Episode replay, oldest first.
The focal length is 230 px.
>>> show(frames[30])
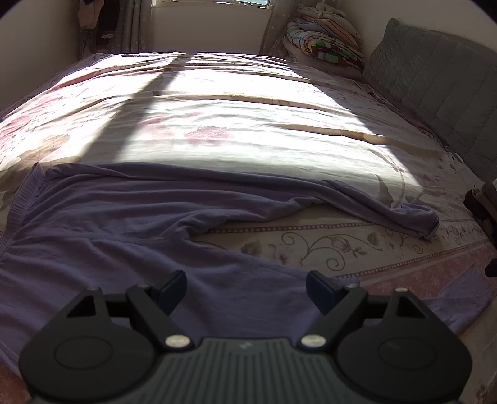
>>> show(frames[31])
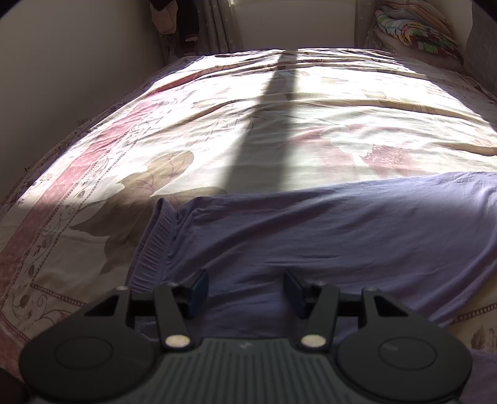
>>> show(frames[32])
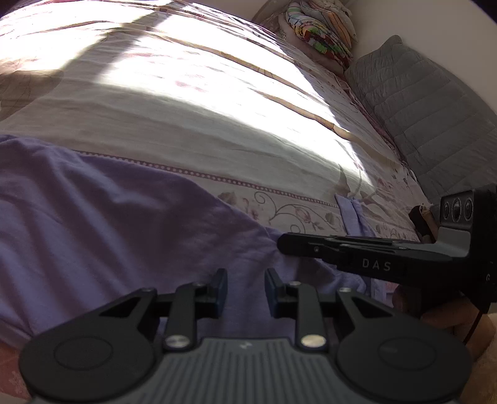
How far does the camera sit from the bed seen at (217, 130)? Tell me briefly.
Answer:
Close to 0.28 metres.
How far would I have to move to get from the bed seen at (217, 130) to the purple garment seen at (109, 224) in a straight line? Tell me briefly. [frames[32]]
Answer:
Around 0.19 metres.
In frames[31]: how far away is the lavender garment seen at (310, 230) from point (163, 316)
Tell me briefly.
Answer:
Somewhere around 0.15 metres.
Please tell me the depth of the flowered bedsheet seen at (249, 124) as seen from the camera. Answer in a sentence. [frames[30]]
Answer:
Its depth is about 0.42 metres.
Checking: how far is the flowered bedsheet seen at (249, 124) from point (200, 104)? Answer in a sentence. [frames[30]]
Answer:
They're about 0.13 metres apart.
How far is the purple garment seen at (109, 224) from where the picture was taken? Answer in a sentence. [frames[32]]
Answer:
That's 0.14 metres.
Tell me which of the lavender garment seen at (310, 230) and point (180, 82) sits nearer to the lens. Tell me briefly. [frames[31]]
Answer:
Looks like the lavender garment seen at (310, 230).
